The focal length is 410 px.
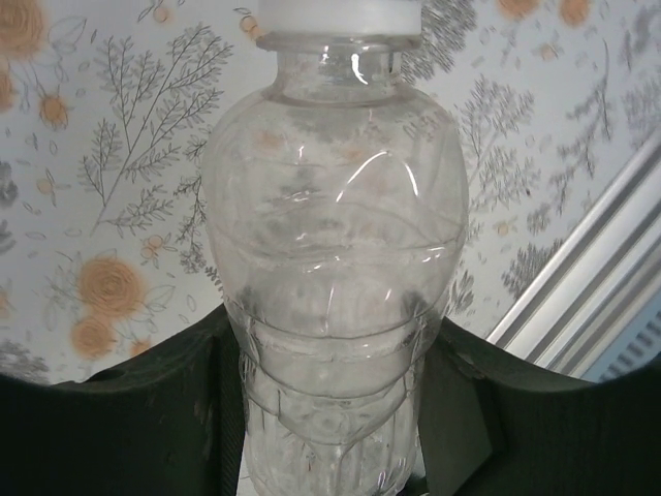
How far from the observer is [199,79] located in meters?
0.25

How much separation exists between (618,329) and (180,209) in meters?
0.34

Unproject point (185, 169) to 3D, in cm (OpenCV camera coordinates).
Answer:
(-9.3, -5.2, 26.5)

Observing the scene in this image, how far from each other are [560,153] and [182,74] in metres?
0.26

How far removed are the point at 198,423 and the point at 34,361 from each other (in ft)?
0.93

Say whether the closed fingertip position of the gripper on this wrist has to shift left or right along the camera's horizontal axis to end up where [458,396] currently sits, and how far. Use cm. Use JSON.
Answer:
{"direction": "right", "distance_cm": 2.4}

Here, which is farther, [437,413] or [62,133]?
[62,133]

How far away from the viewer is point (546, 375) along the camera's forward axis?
2.89 inches

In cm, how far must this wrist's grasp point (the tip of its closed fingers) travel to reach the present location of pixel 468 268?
17.7

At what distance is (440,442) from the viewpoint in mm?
89

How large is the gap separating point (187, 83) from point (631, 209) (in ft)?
1.05

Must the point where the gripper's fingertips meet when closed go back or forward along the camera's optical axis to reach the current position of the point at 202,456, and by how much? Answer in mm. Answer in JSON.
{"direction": "back", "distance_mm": 62}

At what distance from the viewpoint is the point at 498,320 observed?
30.7cm

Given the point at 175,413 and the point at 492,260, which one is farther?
the point at 492,260

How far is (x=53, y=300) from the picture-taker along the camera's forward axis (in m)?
0.28

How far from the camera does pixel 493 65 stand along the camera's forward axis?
10.23 inches

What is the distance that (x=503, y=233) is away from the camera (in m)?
0.29

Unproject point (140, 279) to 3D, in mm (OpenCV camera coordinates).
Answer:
(-130, 21, 282)

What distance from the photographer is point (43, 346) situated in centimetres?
29.0

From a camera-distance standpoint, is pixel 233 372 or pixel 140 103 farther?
pixel 140 103

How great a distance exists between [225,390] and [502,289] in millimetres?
252

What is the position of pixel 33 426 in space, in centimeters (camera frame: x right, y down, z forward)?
(-3.3, 2.0, 4.5)

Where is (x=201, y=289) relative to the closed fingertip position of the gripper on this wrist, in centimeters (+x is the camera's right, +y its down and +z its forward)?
(-9.0, 1.0, 13.7)

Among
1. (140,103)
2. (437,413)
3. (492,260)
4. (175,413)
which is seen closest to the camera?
(175,413)

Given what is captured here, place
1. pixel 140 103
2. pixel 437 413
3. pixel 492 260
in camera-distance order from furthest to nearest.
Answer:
pixel 492 260, pixel 140 103, pixel 437 413

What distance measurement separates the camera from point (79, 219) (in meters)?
0.27

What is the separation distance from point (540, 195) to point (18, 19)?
1.151 ft
